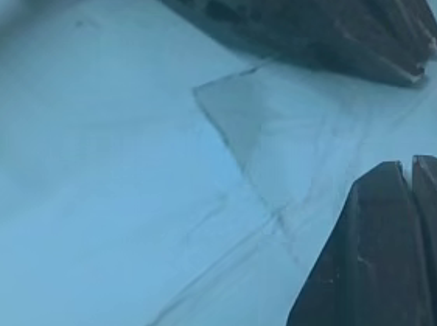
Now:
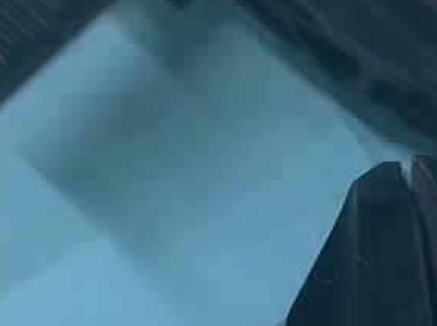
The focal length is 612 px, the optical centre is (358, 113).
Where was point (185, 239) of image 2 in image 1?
[61, 155]
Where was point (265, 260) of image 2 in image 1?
[127, 166]
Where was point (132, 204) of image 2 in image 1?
[17, 131]
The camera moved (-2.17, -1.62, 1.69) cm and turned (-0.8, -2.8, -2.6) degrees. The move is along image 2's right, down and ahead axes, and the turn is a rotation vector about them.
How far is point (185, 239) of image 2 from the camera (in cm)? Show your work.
Same point in image 1: (61, 155)
Lens distortion: small
Without the rotation = (61, 155) rotated by (0.8, 2.8, 2.6) degrees = (96, 133)
Shift in y = 133 - 239 = -106 px
Pixels from centre = 133 - 113 = 20 px
Depth = (focal length * move down - pixels from centre * move ahead) / shift = (612 * (-1.62) - 20 * 1.69) / (-106) = (-991.44 - 33.8) / (-106) = -1025.24 / (-106) = 9.7 cm
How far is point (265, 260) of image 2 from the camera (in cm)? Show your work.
Same point in image 1: (127, 166)
Lens distortion: small
Without the rotation = (127, 166) rotated by (0.8, 2.8, 2.6) degrees = (159, 147)
Shift in y = 147 - 260 = -113 px
Pixels from centre = 147 - 113 = 34 px
Depth = (focal length * move down - pixels from centre * move ahead) / shift = (612 * (-1.62) - 34 * 1.69) / (-113) = (-991.44 - 57.46) / (-113) = -1048.9 / (-113) = 9.3 cm
